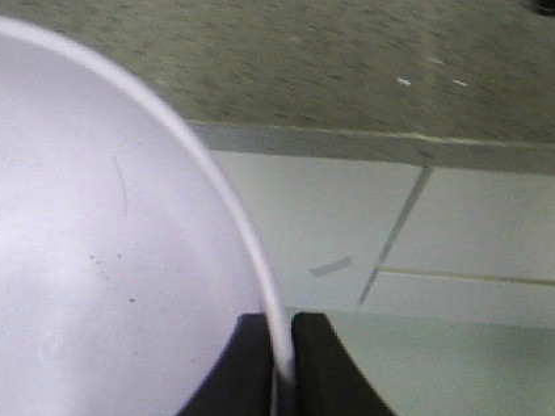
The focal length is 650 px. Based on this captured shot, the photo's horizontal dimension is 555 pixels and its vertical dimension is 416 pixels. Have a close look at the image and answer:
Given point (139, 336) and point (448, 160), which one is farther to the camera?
point (448, 160)

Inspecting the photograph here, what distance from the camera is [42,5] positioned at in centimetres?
39.7

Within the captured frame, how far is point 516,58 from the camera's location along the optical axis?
36.8 cm

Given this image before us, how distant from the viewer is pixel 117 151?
0.142 meters

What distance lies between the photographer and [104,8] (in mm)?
394

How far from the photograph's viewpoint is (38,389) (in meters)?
0.155

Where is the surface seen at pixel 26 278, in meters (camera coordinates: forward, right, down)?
(0.157, -0.060, 0.017)

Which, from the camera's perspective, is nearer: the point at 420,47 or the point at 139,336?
the point at 139,336

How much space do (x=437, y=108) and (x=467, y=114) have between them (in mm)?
17

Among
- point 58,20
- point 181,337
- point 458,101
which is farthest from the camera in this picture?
point 58,20

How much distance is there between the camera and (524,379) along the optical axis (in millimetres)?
1117

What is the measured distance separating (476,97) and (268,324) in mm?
288

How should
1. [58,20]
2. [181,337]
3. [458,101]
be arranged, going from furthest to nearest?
[58,20], [458,101], [181,337]

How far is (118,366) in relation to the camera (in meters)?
0.153

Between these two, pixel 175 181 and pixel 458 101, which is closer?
pixel 175 181

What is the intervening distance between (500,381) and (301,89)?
90.7cm

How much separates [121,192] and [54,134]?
0.019 meters

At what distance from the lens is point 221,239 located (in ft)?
0.457

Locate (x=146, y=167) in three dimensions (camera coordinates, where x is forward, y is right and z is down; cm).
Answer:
(14.2, -2.8, -0.9)

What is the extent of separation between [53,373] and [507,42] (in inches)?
12.35

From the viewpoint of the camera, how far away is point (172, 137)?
13.4 cm

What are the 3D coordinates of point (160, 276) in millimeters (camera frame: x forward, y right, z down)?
(149, -27, 16)
